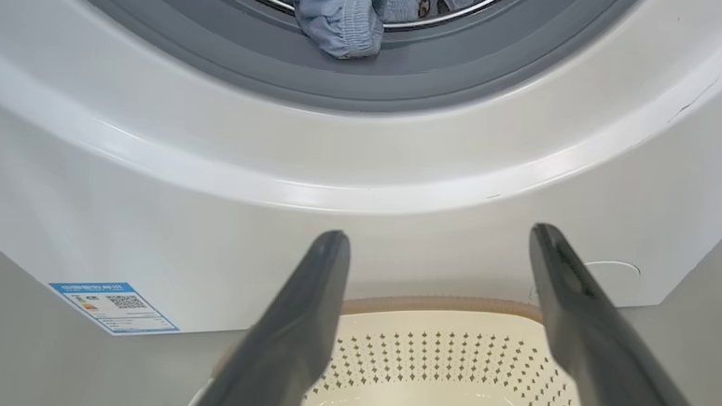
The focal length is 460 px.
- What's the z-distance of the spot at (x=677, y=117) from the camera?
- 0.234 m
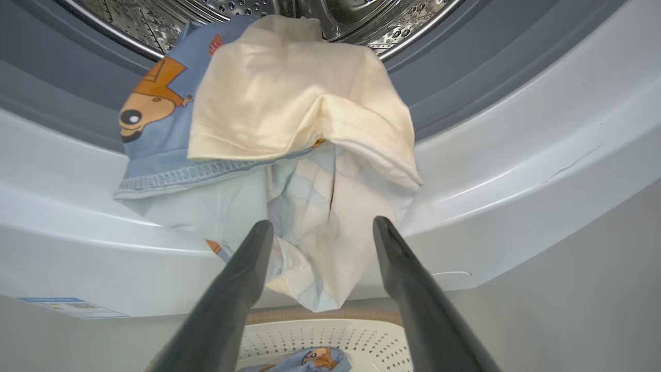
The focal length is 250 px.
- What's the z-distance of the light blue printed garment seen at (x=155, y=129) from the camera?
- 0.112 m
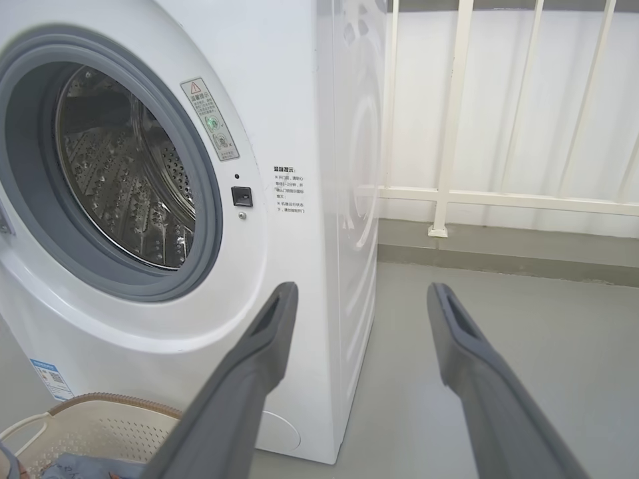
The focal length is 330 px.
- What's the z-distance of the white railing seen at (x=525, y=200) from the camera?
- 0.961 m
